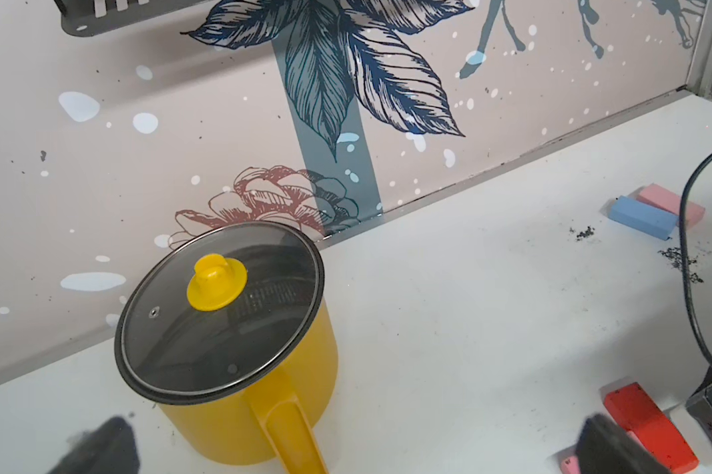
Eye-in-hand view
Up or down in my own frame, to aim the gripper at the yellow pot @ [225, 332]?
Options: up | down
down
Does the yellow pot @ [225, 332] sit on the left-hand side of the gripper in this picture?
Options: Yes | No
Yes
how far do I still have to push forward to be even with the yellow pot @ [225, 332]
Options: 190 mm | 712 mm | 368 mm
190 mm
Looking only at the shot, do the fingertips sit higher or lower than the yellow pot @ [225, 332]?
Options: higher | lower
lower
